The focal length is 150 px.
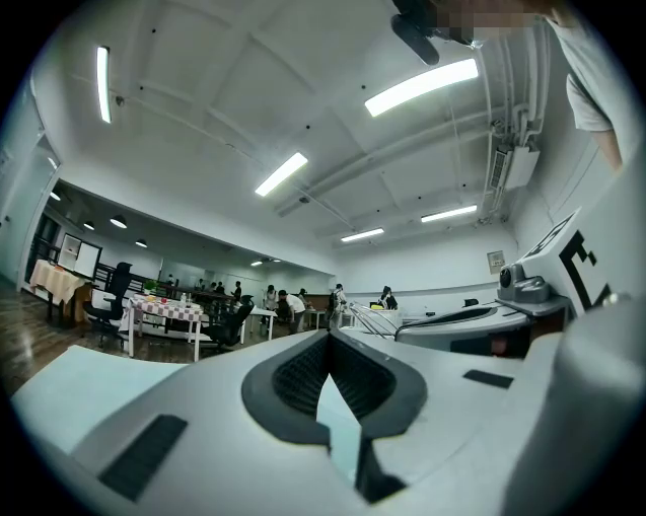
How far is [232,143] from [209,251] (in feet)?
12.995

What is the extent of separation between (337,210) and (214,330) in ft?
11.784

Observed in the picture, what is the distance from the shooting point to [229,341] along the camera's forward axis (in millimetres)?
1774

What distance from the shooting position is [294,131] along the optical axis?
79.45 inches

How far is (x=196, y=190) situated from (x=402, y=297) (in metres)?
5.635

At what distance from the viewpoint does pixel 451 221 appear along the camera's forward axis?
3182 millimetres

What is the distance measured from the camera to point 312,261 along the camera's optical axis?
15.807 ft

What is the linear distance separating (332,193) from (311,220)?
51.38 inches

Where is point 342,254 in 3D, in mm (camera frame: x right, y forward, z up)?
(696, 5487, 110)

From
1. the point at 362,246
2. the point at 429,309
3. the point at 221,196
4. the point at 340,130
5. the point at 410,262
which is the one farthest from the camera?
the point at 362,246

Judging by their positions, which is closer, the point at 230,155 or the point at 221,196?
the point at 230,155

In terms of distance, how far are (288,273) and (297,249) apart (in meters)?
1.824

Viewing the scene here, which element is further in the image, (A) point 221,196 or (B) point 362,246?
(B) point 362,246

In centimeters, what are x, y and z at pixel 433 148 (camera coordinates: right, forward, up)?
(165.4, 169.3, 164.2)

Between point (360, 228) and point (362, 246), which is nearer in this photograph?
point (360, 228)

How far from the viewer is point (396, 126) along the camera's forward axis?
66.92 inches

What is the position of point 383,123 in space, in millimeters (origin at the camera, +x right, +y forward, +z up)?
(881, 1700, 1962)

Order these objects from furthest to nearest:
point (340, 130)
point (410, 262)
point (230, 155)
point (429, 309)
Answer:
point (410, 262)
point (429, 309)
point (230, 155)
point (340, 130)

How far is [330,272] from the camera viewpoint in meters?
5.352

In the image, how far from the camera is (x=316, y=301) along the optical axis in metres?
5.466

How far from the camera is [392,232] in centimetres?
416.8

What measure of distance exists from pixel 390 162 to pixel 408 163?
18.50 inches

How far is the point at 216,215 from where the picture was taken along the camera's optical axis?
2804 mm
